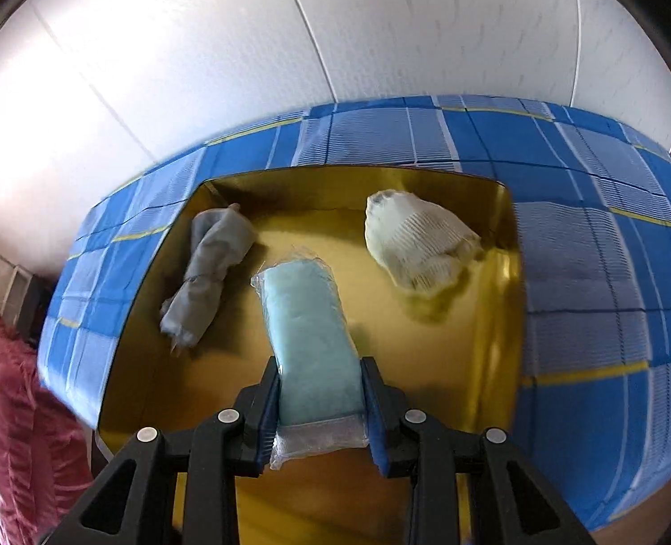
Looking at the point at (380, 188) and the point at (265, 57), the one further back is the point at (265, 57).
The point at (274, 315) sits 119 millimeters from the camera.
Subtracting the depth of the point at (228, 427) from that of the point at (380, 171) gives 131 millimeters.
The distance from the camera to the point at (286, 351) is 109 millimeters.
